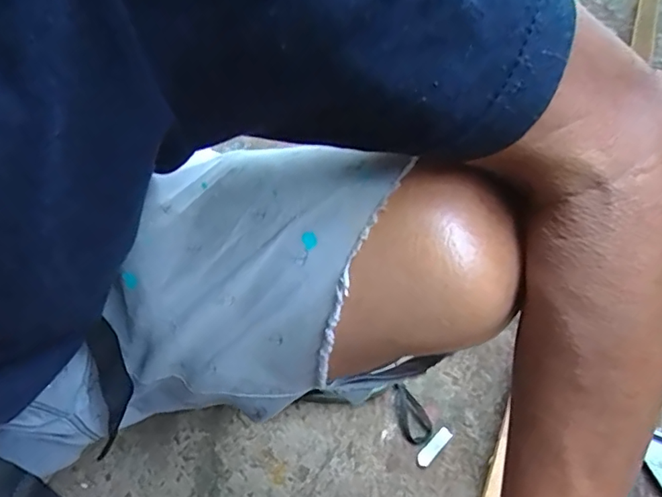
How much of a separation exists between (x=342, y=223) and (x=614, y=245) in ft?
0.345

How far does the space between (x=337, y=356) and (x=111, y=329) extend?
18.6cm

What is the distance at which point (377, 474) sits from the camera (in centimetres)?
51.6

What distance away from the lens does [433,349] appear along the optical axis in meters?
0.232

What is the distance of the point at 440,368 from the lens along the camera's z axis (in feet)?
1.950

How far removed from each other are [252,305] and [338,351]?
49 millimetres

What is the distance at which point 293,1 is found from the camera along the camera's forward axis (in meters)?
0.157

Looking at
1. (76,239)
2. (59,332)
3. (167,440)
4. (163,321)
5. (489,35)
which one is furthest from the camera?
(167,440)

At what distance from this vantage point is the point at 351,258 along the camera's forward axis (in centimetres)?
22.5

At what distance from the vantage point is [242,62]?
0.180 m

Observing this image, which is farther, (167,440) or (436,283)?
(167,440)

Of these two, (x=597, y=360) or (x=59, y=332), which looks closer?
(x=597, y=360)

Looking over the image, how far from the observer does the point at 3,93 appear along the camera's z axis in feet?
0.465

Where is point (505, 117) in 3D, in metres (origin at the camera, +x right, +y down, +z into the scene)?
(0.061, -0.046, 0.188)

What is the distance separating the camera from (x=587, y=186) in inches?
7.94

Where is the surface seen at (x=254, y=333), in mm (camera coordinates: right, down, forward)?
(-39, 43, 266)

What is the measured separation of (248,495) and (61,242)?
0.395 meters

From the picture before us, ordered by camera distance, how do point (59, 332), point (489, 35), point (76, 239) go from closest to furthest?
point (489, 35), point (76, 239), point (59, 332)

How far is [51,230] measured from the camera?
0.606ft

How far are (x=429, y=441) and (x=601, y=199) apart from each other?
0.390m

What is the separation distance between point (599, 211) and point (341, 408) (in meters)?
0.413

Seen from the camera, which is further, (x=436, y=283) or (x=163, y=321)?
(x=163, y=321)

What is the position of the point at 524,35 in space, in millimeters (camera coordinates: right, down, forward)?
(64, -71, 178)
